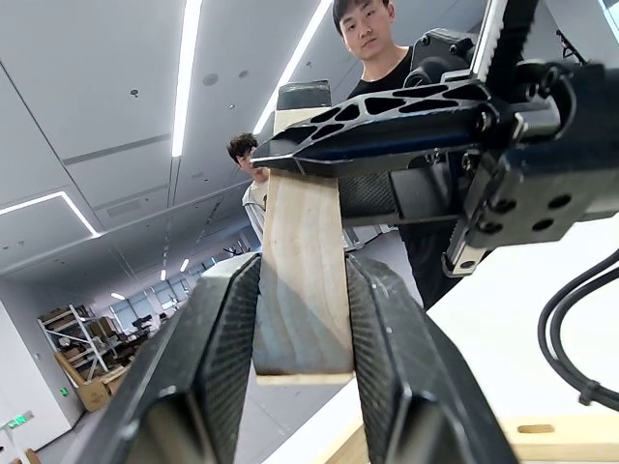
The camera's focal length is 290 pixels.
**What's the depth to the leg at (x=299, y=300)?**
Somewhere near 0.09 m.

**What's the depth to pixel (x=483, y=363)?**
Somewhere near 0.42 m.

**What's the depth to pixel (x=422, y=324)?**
Somewhere near 0.06 m.

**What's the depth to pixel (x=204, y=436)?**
Somewhere near 0.06 m.

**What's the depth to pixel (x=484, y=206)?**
Somewhere near 0.11 m.

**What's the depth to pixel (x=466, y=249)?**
Somewhere near 0.12 m.

